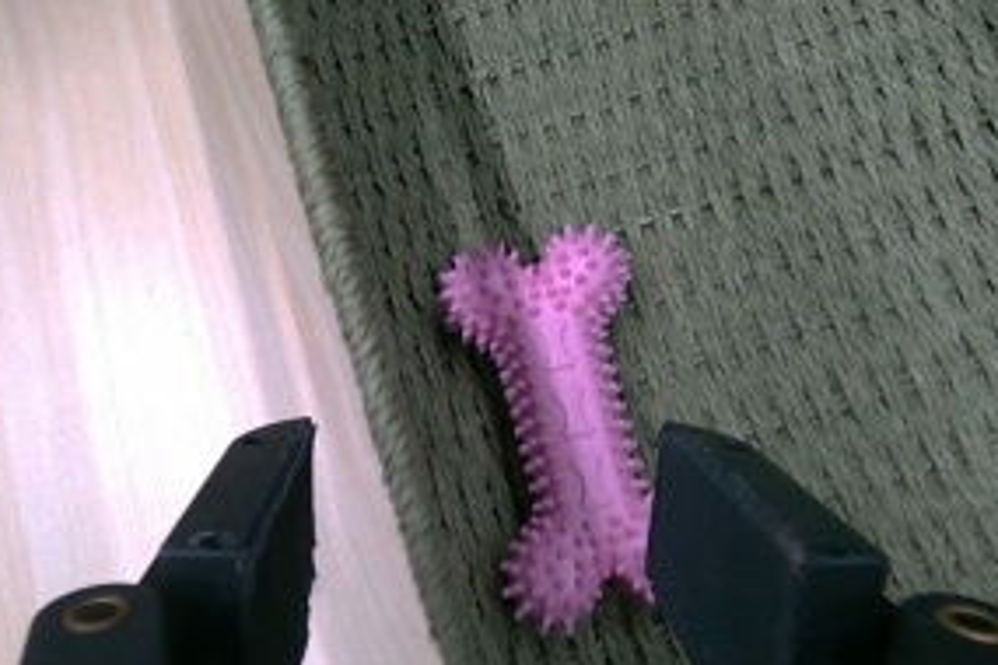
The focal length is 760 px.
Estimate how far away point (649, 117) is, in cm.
26.7
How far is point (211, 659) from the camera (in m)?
0.074
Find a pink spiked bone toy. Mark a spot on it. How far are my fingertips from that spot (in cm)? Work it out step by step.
Where the fingertips would meet: at (468, 478), depth ≈ 11.2 cm
Pink spiked bone toy: at (527, 309), depth ≈ 22.6 cm
Forward = object depth - fingertip depth = 22.6 - 11.2 = 11.4 cm
Right of the fingertips ≈ 2.7 cm
Down from the fingertips ≈ -4.2 cm
Distance = sqrt(forward^2 + right^2 + down^2) = sqrt(11.4^2 + 2.7^2 + (-4.2)^2) = 12.4 cm
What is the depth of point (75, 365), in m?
0.275
